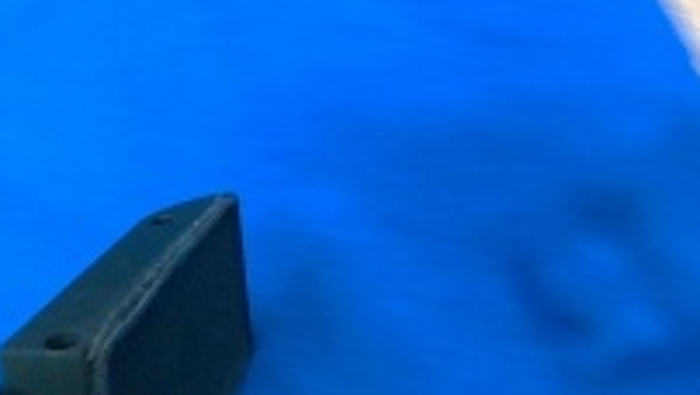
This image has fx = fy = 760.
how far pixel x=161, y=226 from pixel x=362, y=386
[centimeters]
2.8 centimeters or so.
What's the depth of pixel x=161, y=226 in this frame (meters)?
0.084 meters, roughly.
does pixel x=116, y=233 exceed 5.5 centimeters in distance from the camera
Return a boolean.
True
